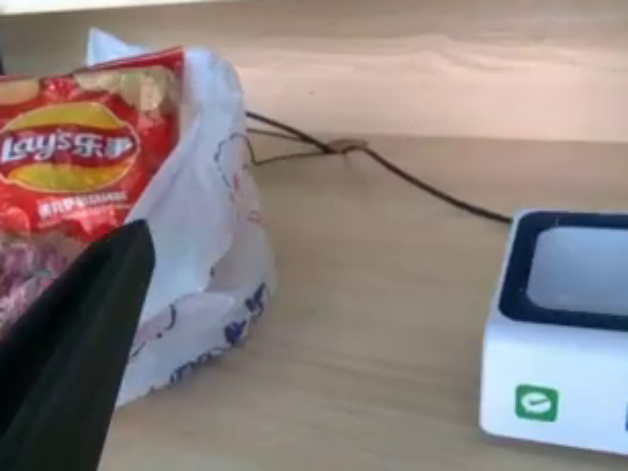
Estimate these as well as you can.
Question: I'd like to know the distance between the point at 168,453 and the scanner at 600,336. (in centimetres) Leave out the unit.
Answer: 19.3

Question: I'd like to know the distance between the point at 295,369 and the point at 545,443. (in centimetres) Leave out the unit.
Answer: 13.8

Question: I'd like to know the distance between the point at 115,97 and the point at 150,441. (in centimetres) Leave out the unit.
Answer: 19.4

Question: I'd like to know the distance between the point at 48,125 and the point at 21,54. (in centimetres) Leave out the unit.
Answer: 53.1

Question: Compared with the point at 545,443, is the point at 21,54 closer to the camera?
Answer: No

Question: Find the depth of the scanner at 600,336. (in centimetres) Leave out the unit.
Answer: 23.2

